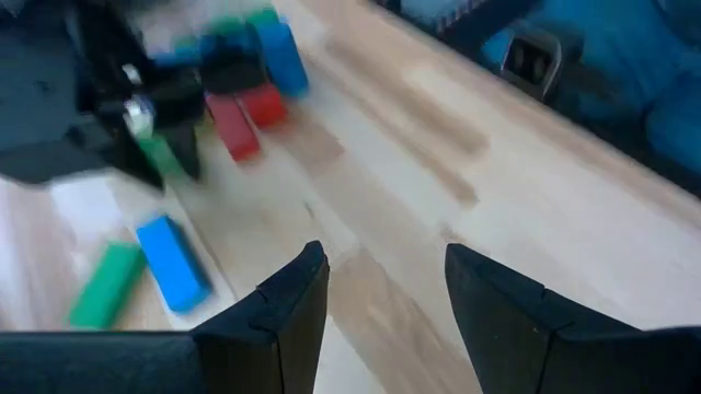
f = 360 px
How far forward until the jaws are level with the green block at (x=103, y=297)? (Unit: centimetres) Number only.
10.2
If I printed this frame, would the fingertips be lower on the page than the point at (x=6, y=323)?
no
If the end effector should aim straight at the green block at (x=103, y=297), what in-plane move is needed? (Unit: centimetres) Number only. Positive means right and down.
(-17.9, 8.6)
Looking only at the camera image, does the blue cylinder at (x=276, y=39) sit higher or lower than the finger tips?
higher
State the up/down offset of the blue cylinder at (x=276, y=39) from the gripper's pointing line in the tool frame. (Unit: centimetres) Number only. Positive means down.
-8.0
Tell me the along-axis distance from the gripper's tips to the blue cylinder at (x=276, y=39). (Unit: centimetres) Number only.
21.5
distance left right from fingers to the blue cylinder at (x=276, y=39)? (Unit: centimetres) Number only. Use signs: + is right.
-7.3
